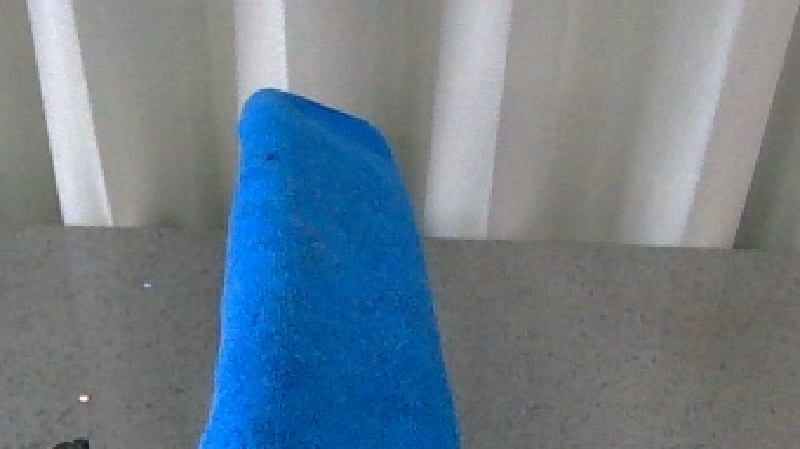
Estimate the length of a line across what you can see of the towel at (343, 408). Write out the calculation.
Physical size ≈ 9.5 cm
Edges: (209, 407), (454, 410)
Apparent size = sqrt((454 - 209)^2 + (410 - 407)^2) = 245 px
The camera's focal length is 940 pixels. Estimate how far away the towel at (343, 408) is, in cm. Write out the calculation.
Distance = focal length * physical size / apparent size = 940 * 9.5 / 245 = 36.4 cm
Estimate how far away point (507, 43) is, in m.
0.637
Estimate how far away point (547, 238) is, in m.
0.760
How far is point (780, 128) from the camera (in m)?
0.716
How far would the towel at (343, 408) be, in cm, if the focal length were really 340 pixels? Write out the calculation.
Distance = focal length * physical size / apparent size = 340 * 9.5 / 245 = 13.2 cm
